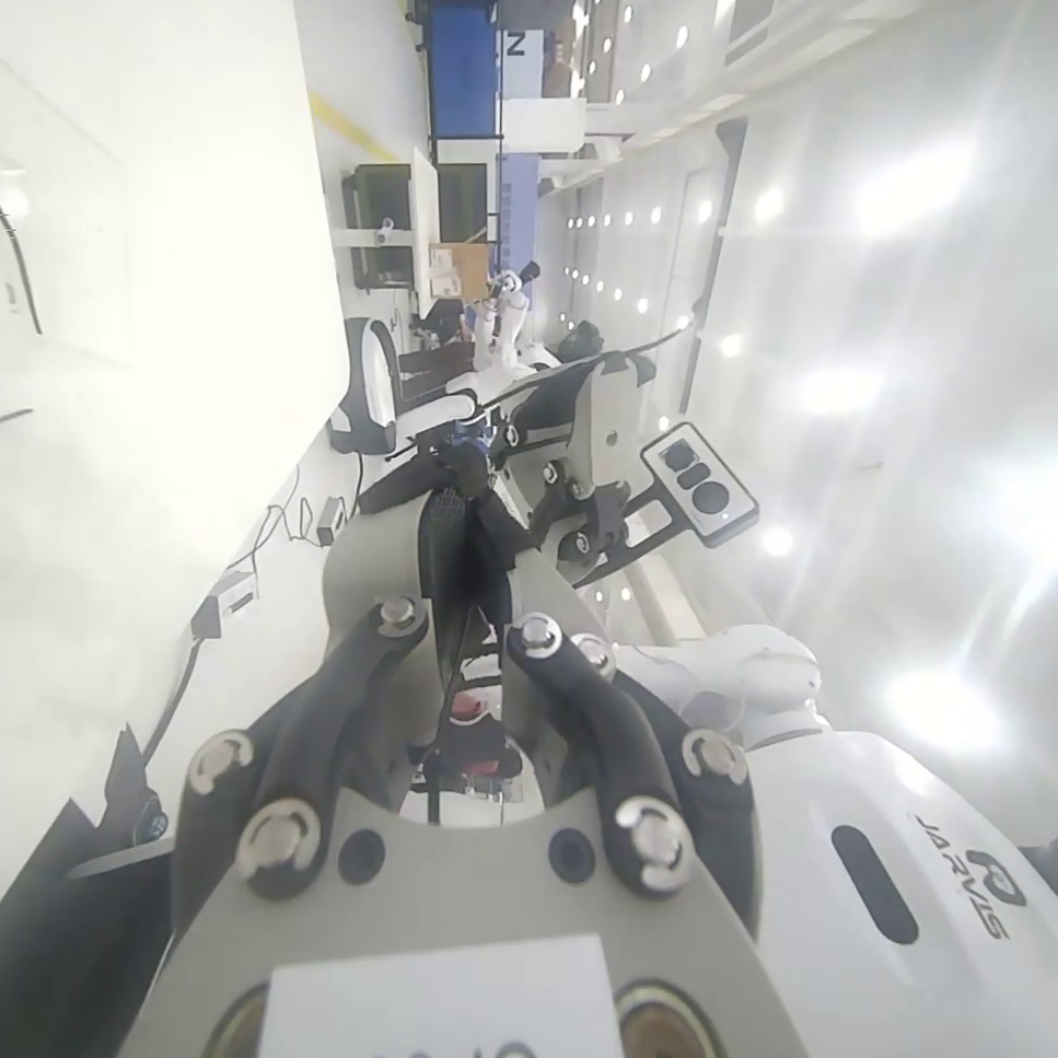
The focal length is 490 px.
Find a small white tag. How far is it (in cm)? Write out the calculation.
Position in the image: (523, 1015)
Edges: (266, 1012), (614, 1012)
Apparent span = 614 − 266 = 348 px
Real span ≈ 3.4 cm
Depth = focal length × real span / apparent span = 490 × 3.4 / 348 = 4.8 cm
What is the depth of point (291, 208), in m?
0.529
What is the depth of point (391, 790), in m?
0.086
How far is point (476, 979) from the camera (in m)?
0.049
